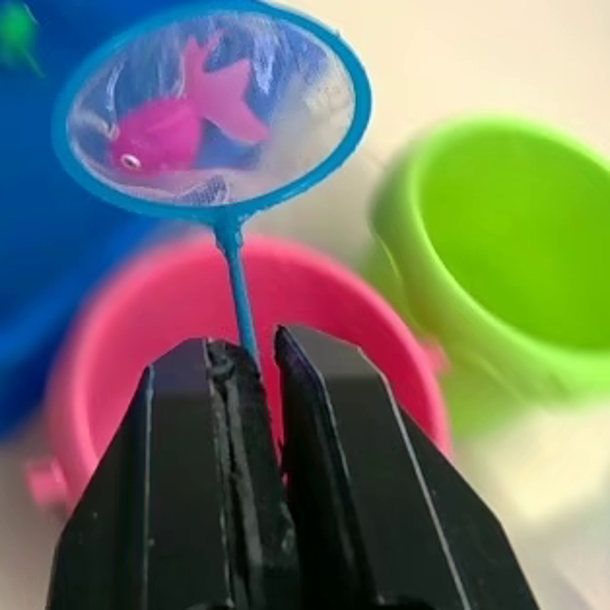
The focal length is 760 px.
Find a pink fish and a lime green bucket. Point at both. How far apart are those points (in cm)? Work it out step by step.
Pink fish: pixel (156, 140), depth: about 18.1 cm
Lime green bucket: pixel (527, 199), depth: about 30.8 cm
Difference across the image: about 14.3 cm
Depth difference = 30.8 - 18.1 = 12.7 cm
Distance = sqrt(difference across the image^2 + depth difference^2) = sqrt(14.3^2 + 12.7^2) = 19.1 cm
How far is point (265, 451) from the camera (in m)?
0.068
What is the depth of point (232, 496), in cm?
6.3
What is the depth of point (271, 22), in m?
0.183
